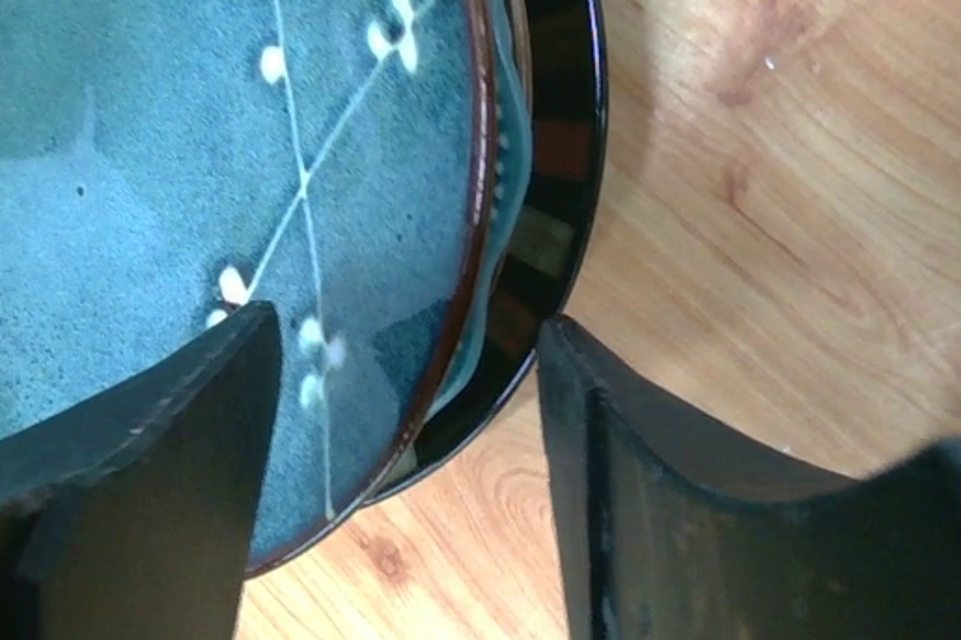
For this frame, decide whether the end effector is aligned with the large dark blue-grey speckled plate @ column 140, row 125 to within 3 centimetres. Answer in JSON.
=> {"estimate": false}
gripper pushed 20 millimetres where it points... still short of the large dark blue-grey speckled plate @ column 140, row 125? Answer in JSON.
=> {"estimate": true}
